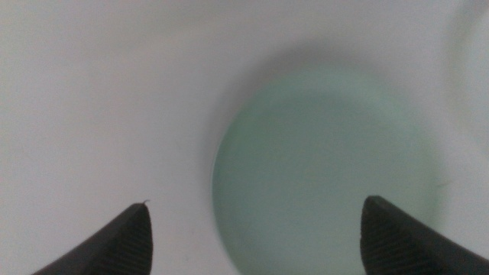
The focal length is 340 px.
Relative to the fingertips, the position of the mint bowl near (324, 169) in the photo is higher.
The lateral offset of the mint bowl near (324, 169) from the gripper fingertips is 62 millimetres to the right.
